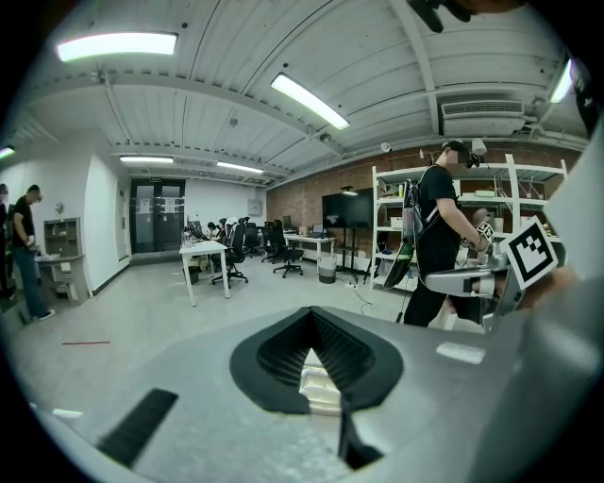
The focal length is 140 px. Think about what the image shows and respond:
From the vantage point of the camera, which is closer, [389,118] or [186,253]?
[186,253]

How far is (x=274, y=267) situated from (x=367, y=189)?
3089 mm

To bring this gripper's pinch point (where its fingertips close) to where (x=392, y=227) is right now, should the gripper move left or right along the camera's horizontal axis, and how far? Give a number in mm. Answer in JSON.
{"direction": "right", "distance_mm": 1238}

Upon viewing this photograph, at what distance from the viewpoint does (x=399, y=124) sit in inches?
87.45

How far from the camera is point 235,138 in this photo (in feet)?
9.27

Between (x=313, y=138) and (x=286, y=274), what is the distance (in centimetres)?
317.6

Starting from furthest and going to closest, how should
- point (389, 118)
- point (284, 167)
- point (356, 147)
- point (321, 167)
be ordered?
point (284, 167)
point (321, 167)
point (356, 147)
point (389, 118)

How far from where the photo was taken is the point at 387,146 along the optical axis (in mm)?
2089

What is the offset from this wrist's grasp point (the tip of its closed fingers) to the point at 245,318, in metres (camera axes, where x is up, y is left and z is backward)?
(-0.900, 0.827, -1.488)

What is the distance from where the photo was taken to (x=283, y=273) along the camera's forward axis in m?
3.48

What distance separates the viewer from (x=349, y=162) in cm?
358.3

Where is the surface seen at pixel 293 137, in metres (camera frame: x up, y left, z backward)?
(2.605, 0.435, -3.034)

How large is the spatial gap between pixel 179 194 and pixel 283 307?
6023 mm

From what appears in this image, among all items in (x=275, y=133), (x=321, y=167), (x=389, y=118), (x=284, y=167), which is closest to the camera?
(x=389, y=118)

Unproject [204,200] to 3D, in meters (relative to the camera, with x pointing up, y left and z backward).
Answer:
(1.763, 4.382, -4.986)

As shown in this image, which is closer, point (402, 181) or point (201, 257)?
point (402, 181)

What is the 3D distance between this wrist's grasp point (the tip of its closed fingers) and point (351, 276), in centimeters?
323.8

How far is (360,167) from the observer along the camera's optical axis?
336.9cm

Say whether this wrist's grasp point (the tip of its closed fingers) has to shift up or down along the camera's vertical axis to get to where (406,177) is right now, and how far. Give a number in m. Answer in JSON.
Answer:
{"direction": "up", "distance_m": 1.235}

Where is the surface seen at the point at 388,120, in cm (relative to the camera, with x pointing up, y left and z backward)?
(249.3, -156.7, -215.7)

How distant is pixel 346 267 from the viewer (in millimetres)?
3564

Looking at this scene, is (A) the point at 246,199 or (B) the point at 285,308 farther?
(A) the point at 246,199

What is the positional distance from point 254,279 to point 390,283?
8.941 ft

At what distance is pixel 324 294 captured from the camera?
230.5 cm

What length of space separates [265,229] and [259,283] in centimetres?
227.4

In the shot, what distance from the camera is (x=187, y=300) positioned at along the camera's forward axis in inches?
71.49

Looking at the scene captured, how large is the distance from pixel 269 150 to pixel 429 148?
4.08 meters
